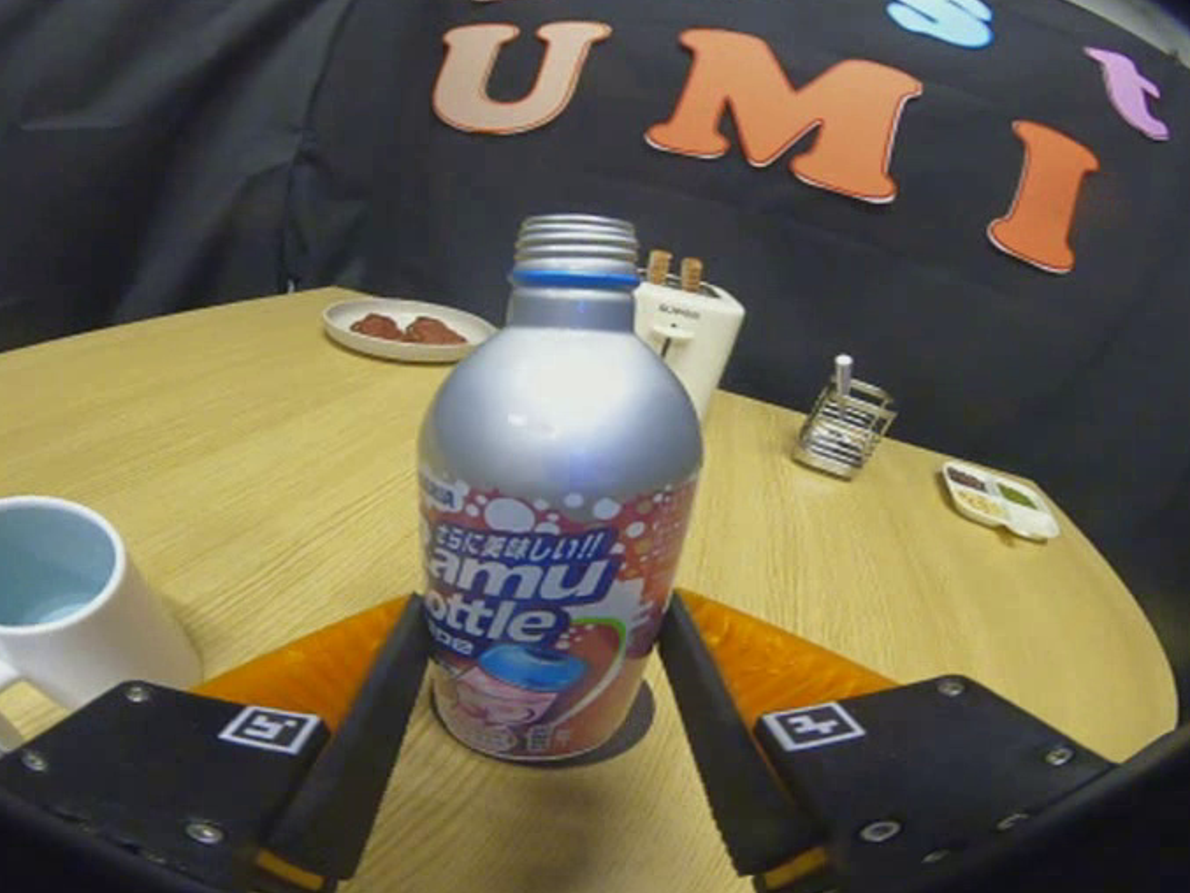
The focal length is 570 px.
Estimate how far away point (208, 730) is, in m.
0.064
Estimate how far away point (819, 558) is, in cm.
34.5
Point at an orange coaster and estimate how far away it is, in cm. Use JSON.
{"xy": [797, 663], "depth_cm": 9.9}
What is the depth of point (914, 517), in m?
0.417
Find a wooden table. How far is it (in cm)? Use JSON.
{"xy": [215, 436], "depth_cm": 36.8}
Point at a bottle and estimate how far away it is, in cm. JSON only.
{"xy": [556, 524], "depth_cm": 10.8}
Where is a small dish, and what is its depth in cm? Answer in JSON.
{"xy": [1001, 500], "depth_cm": 42.7}
